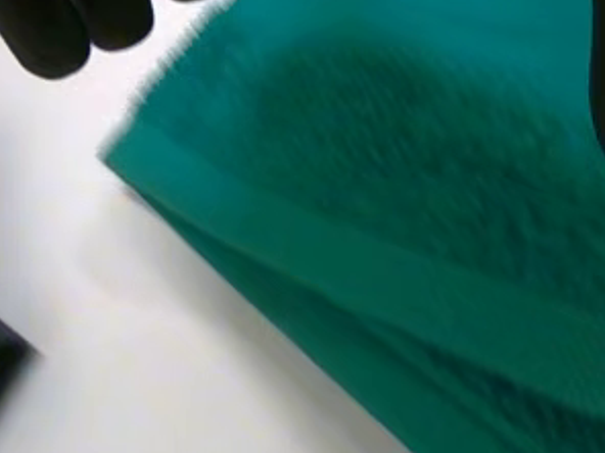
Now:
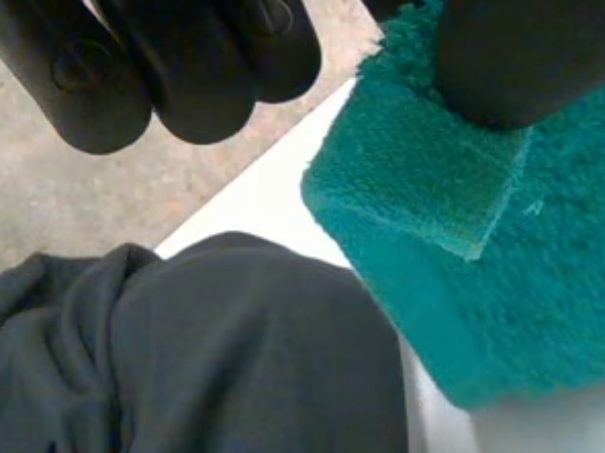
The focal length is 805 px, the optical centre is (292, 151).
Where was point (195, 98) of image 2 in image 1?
moved
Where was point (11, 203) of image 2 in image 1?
out of view
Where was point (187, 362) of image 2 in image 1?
out of view
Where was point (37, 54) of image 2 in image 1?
moved
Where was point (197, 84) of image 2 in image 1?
moved
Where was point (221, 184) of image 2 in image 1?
out of view
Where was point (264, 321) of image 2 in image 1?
out of view
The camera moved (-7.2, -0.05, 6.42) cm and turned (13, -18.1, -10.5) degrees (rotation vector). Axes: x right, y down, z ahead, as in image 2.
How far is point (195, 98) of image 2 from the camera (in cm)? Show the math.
Same point in image 1: it moved, so can't triangulate
Estimated depth ≈ 12.4 cm
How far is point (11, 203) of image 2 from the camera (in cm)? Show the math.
Same point in image 1: out of view, so can't triangulate
Estimated depth ≈ 56.6 cm
